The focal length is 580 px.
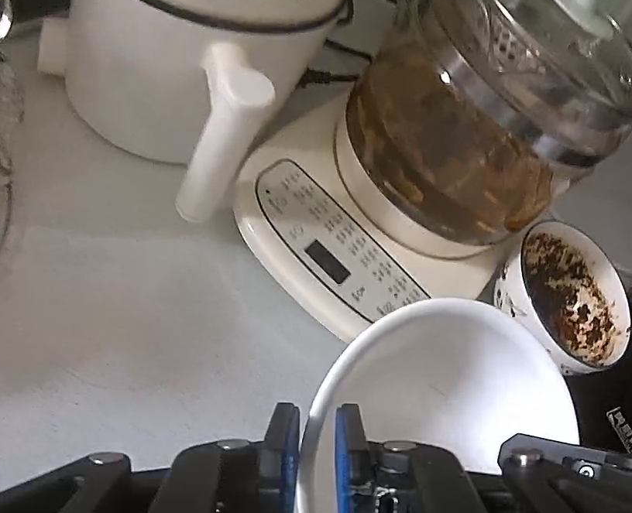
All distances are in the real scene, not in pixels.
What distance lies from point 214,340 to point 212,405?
0.132 feet

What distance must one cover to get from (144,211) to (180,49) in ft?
0.374

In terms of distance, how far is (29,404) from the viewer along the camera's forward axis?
0.273 metres

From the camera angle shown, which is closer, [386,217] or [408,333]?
[408,333]

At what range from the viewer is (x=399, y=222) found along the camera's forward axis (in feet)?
1.211

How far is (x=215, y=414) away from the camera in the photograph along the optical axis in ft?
1.033

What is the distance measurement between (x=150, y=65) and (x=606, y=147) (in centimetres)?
26.0

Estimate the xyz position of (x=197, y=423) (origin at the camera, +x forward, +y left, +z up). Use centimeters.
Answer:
(30.8, 6.6, -9.2)

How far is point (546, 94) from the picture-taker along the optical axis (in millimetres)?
270

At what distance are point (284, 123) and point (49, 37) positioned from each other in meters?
0.177

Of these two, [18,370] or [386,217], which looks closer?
[18,370]

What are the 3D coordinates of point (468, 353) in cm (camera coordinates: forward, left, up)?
(19.8, -5.4, -3.4)

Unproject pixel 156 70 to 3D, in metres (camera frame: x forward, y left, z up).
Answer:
(0.303, 0.088, 0.104)

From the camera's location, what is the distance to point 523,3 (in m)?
0.267

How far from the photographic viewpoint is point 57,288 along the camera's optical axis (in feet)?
1.018

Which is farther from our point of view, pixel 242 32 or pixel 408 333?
pixel 242 32

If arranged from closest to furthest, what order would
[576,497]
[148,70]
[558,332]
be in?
[576,497] → [148,70] → [558,332]

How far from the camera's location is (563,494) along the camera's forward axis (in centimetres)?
8.7

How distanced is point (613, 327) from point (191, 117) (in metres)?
0.349

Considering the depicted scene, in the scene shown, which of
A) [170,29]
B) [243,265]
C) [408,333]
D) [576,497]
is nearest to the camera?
[576,497]

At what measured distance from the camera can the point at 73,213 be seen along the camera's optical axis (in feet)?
1.102

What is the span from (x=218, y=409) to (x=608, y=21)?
0.323 meters

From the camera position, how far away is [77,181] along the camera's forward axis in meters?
0.347
